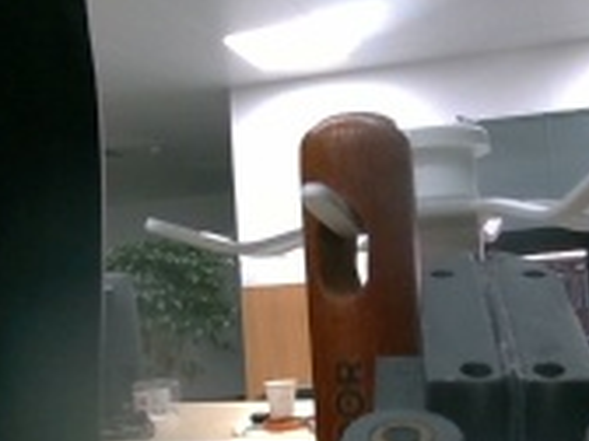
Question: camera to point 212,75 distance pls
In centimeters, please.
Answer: 477.8

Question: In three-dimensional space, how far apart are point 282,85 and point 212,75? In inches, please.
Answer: 16.5

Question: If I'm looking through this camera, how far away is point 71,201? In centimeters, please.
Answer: 135.5

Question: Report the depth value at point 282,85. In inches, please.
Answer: 189.2

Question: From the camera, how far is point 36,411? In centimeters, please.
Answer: 133.2

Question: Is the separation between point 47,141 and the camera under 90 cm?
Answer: no

